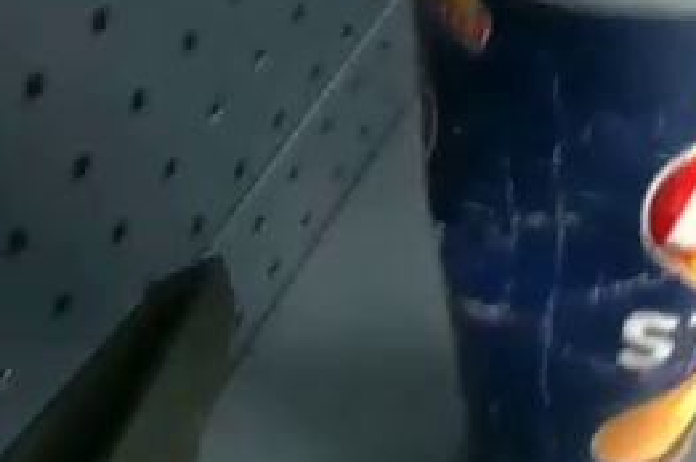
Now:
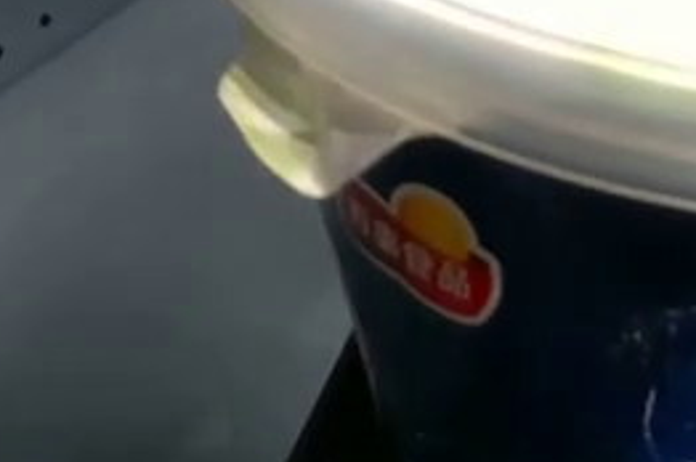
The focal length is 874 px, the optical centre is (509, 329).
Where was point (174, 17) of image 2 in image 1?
hidden
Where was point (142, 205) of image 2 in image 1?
hidden
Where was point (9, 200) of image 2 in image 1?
[398, 313]
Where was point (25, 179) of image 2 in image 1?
[402, 290]
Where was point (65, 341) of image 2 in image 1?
hidden
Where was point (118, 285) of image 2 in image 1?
hidden
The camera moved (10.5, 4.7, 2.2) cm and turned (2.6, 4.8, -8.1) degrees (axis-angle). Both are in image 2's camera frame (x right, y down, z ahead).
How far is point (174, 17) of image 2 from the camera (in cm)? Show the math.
Same point in image 1: hidden, so can't triangulate
Estimated depth ≈ 38.1 cm
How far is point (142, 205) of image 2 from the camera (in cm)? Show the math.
Same point in image 1: hidden, so can't triangulate
Estimated depth ≈ 30.6 cm
